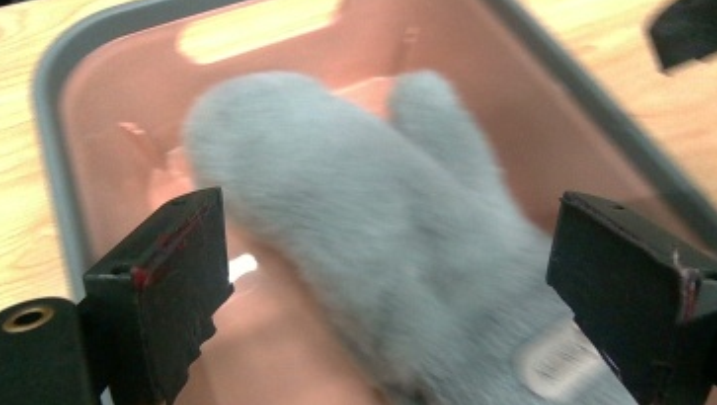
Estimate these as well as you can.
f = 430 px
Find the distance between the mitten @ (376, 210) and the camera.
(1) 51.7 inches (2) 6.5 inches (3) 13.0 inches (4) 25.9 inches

2

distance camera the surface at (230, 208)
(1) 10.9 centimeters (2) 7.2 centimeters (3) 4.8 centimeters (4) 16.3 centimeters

4

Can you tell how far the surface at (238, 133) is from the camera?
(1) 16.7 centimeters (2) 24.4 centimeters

1

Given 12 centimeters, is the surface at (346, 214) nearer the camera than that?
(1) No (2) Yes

1

